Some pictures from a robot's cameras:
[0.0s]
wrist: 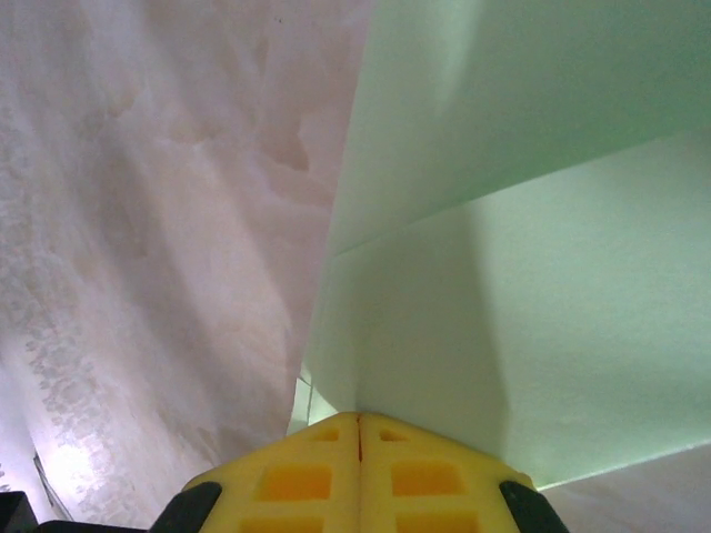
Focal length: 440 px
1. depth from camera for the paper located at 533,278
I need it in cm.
It's 5.9 cm away.
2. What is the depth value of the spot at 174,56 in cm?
It's roughly 10.0 cm from the lens.
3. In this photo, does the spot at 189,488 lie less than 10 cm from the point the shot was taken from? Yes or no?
Yes
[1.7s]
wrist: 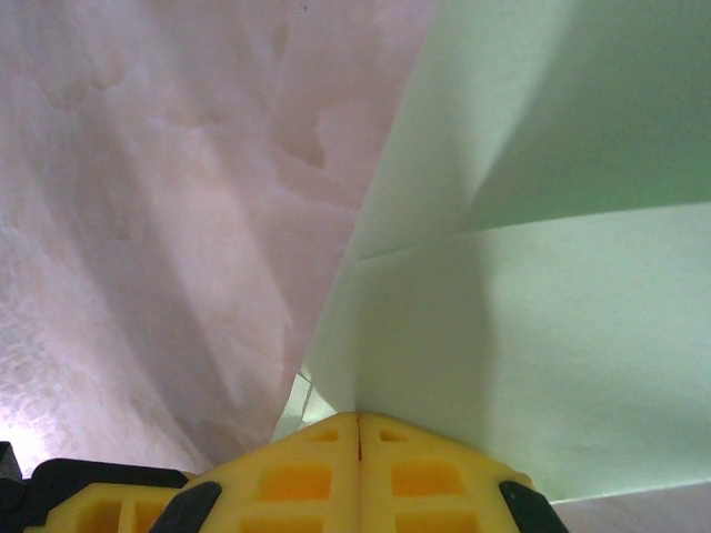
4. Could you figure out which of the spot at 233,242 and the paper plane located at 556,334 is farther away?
The spot at 233,242 lies farther out.
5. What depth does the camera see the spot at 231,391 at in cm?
The depth is 12.4 cm.
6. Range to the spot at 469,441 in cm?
Approximately 7.7 cm.
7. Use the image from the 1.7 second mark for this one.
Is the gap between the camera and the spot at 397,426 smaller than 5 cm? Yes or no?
No
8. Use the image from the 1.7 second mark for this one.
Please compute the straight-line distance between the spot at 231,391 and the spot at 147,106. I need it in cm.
Estimated: 7.9 cm.
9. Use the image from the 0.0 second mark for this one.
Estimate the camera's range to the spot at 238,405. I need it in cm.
It's roughly 13.1 cm from the lens.
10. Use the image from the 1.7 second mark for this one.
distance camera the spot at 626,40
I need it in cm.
Estimated at 4.8 cm.
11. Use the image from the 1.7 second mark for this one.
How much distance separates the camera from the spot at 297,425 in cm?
Roughly 10.9 cm.
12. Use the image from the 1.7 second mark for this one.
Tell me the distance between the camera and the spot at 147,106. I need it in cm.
It's about 10.9 cm away.
